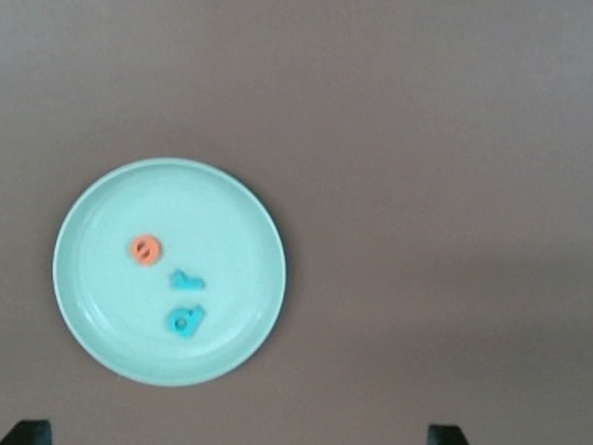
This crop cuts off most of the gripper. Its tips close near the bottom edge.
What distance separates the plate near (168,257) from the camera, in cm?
56.4

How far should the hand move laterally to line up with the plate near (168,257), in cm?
left 9.0

